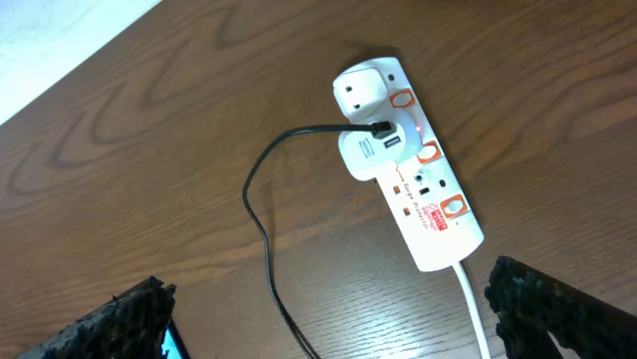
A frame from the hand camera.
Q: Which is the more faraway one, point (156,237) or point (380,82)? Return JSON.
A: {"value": "point (156,237)"}
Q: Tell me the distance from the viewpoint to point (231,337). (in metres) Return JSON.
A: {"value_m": 0.399}
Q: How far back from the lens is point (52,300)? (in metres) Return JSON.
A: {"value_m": 0.503}
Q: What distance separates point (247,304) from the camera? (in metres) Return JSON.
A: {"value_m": 0.390}
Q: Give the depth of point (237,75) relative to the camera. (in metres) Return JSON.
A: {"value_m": 0.382}
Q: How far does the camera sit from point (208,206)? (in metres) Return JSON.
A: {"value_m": 0.402}
